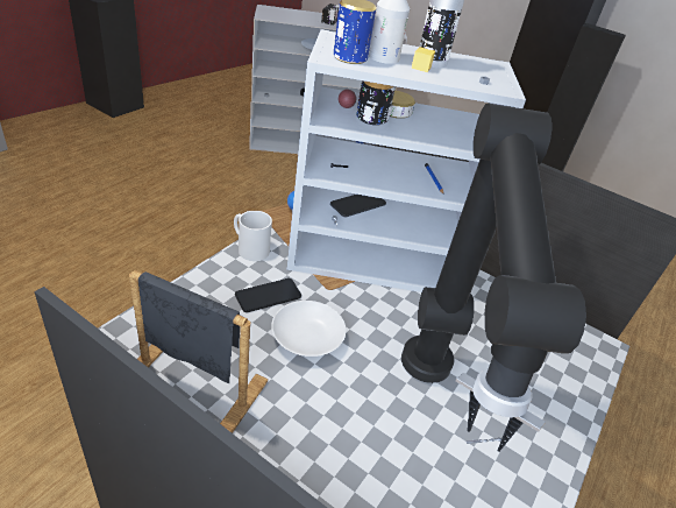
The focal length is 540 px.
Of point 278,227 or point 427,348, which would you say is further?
point 278,227

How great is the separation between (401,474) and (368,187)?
62.8 cm

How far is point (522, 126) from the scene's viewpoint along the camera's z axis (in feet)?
2.738

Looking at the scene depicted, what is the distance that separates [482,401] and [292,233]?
28.99 inches

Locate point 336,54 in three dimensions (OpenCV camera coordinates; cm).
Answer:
(-0.2, -41.1, 110.6)

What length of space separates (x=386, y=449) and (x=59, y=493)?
117.0cm

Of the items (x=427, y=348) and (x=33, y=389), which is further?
(x=33, y=389)

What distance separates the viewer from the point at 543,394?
48.26 inches

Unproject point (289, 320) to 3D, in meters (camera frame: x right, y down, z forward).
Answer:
(-0.116, 0.160, 1.281)

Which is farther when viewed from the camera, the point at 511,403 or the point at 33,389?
the point at 33,389

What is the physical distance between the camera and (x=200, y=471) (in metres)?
0.958

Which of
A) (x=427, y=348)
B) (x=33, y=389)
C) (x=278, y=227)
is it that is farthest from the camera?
(x=33, y=389)

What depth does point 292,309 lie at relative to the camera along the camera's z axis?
4.246 ft

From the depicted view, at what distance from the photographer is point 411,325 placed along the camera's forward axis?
1.338 m

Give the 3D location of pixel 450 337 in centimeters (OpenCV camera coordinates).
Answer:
(24.4, 18.0, 115.6)

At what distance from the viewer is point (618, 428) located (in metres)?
2.125

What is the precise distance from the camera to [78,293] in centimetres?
229.2

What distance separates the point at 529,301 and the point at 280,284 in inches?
31.95

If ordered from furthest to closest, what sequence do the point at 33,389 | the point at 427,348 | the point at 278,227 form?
1. the point at 33,389
2. the point at 278,227
3. the point at 427,348

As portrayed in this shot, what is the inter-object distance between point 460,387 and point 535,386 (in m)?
0.186

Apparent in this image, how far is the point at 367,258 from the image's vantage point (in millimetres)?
1488

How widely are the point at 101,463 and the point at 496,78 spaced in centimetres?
129.8

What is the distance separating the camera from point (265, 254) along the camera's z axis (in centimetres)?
145.1
